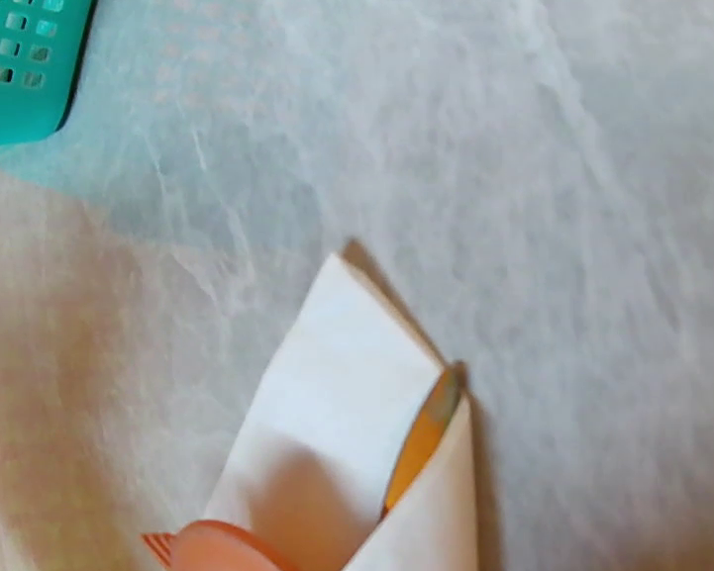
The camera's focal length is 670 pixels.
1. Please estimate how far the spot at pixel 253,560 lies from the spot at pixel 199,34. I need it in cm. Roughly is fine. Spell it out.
thirteen centimetres
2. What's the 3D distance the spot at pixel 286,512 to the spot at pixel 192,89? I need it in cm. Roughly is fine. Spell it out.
ten centimetres
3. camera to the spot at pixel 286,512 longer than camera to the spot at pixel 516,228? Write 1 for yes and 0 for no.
1
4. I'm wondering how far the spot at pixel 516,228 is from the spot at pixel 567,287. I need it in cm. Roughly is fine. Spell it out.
one centimetre
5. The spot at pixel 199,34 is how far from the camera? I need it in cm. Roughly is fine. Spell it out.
sixteen centimetres
